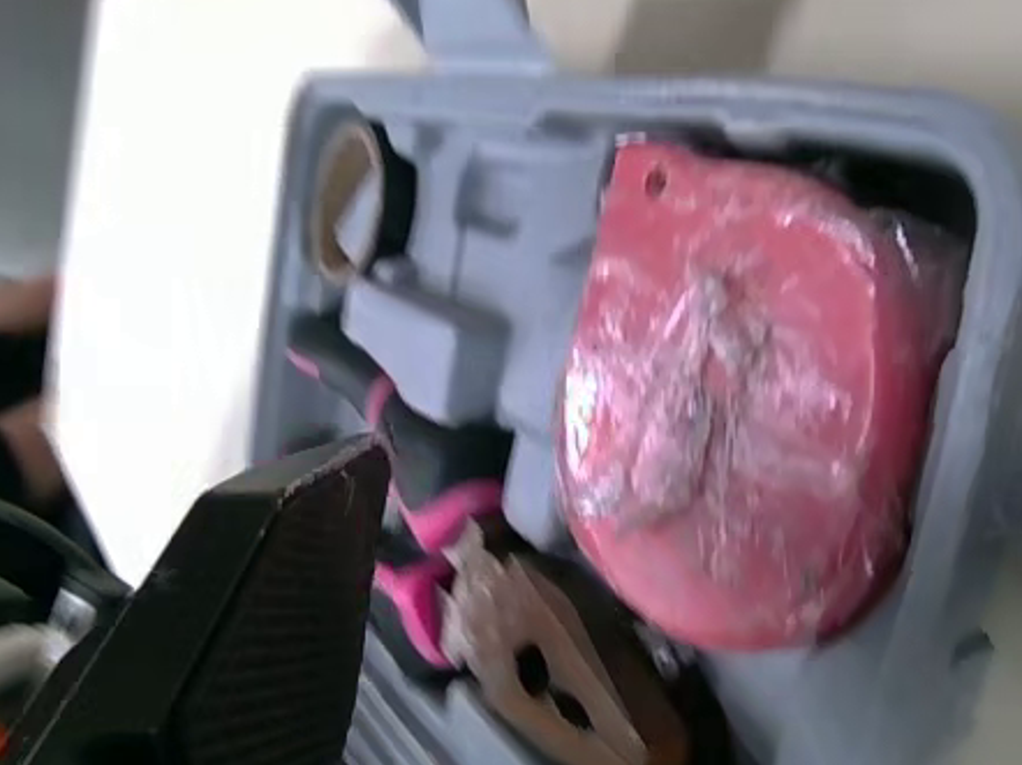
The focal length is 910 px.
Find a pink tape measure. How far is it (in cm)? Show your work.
Position in the image: (741, 412)
Endpoints: (694, 646), (799, 172)
Size in pixels = √((799 - 694)² + (646 - 172)²) = 485 px
Physical size ≈ 5.2 cm
Distance = focal length · physical size / size in pixels = 910 · 5.2 / 485 = 9.8 cm
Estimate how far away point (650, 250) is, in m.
0.11
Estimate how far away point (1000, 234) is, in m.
0.07
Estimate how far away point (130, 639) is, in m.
0.06
